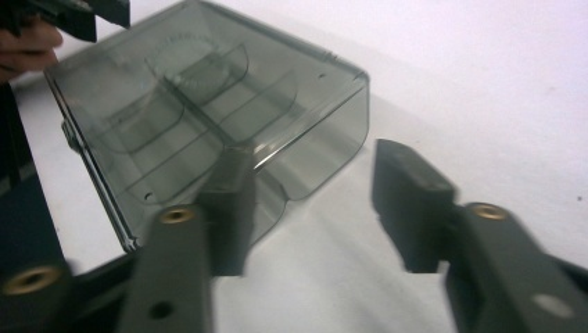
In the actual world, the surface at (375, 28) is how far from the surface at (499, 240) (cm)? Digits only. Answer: 22.4
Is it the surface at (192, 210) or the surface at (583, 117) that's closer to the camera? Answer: surface at (192, 210)
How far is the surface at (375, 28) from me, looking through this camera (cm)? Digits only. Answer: 24.4
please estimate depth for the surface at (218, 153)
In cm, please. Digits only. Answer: 19.2
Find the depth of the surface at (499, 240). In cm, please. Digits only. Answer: 6.0
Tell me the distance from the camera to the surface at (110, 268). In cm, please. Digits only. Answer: 6.5
